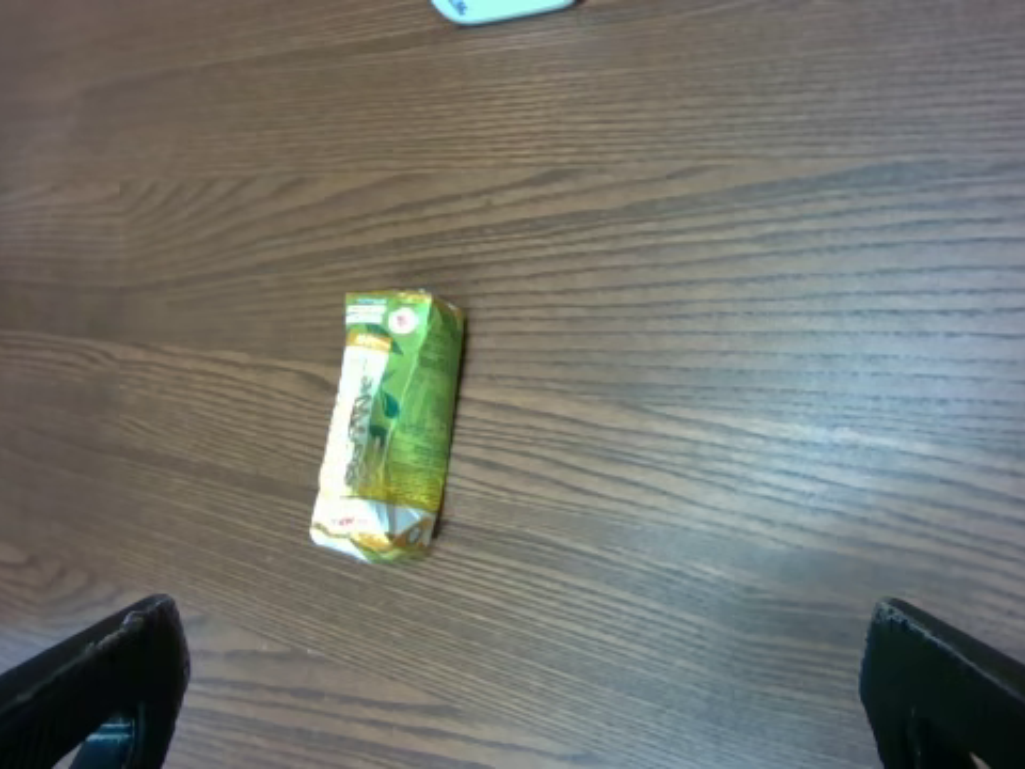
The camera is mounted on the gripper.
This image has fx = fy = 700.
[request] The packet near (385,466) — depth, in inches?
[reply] 13.4 in
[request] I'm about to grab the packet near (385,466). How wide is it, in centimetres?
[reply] 5.9 cm
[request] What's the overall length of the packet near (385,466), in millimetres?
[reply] 135 mm
